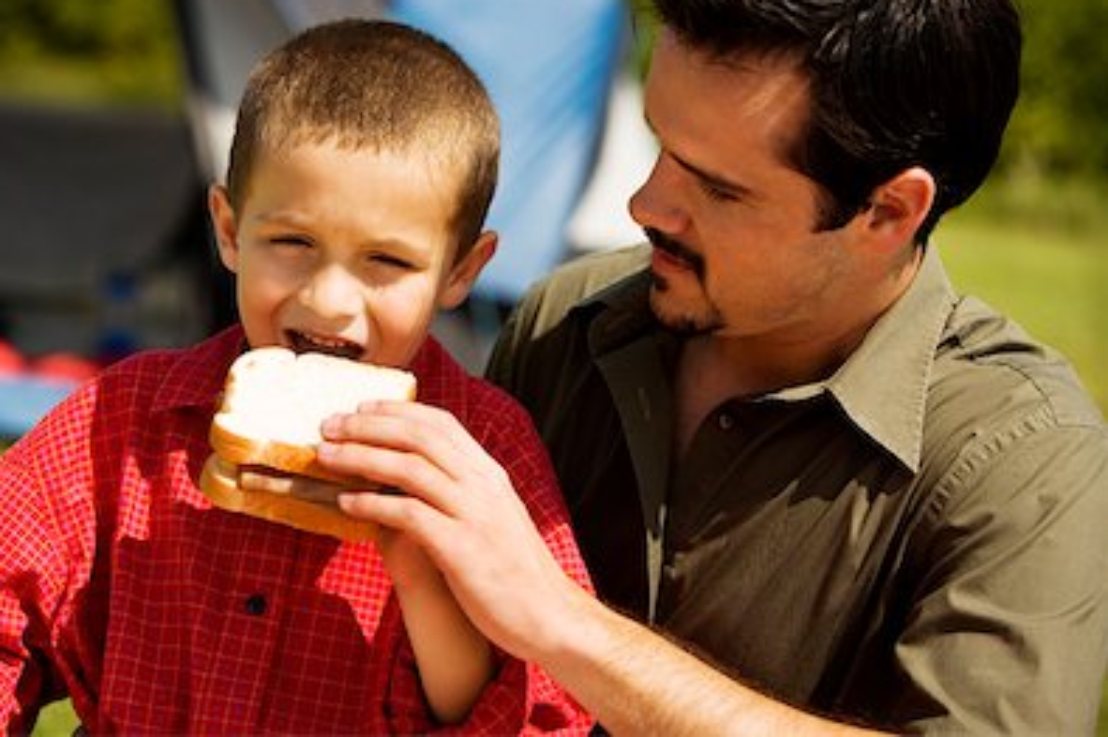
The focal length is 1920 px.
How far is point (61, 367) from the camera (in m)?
7.539
